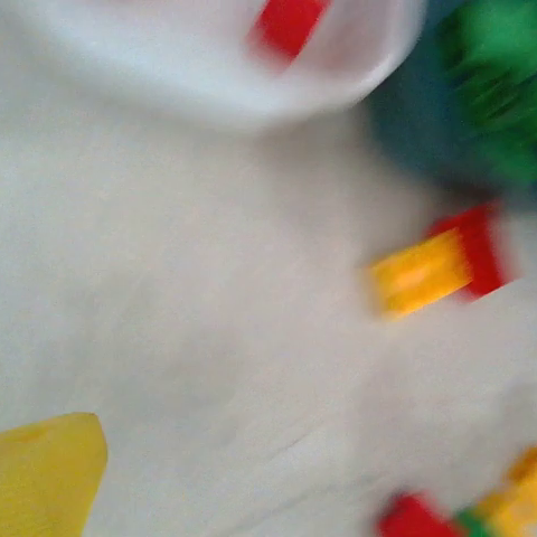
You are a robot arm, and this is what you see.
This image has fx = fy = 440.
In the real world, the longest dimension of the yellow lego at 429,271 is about 5.4 centimeters.
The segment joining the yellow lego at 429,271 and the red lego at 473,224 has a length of 4.1 centimeters.
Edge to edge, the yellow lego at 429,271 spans 3.3 centimeters.
